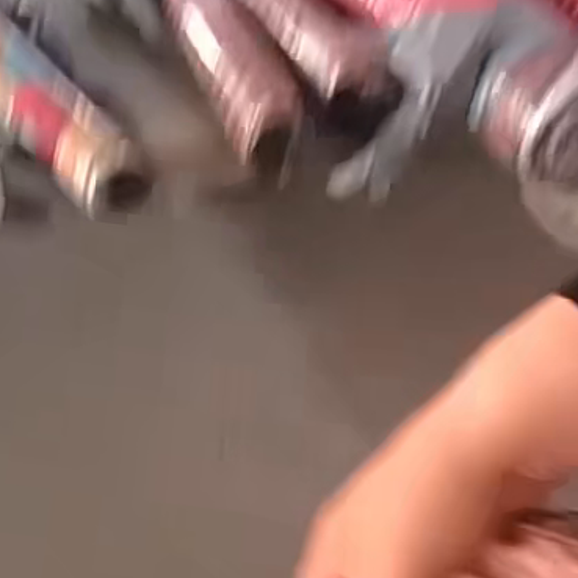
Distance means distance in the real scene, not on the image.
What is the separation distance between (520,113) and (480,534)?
14.30 inches

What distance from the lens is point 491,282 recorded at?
0.930m

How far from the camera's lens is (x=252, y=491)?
0.993 metres

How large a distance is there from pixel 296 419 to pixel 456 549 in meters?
0.638

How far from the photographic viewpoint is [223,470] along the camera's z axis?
39.27 inches

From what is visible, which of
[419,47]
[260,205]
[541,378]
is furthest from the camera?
[260,205]

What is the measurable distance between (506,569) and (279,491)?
65.4cm

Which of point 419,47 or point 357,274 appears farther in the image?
point 357,274

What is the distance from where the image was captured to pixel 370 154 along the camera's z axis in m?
0.667

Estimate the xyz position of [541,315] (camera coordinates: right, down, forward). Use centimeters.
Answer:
(9.9, 1.1, 37.6)

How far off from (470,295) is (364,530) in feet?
1.923

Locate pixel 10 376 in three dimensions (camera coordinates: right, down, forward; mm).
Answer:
(-308, 97, 977)

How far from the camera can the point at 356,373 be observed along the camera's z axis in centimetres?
97.8

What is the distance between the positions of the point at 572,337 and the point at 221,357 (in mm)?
656

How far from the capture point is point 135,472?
0.992 metres

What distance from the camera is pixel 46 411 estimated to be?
38.78 inches

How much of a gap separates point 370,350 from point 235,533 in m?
0.249

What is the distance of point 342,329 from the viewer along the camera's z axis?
0.972 metres

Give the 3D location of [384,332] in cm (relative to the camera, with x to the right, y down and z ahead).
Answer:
(9.8, 4.7, 96.5)

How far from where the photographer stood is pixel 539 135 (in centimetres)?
61.3

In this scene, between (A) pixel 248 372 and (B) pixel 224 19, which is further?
(A) pixel 248 372

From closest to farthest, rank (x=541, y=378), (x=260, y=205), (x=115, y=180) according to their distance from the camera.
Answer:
(x=541, y=378)
(x=115, y=180)
(x=260, y=205)

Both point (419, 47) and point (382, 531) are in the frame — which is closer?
point (382, 531)
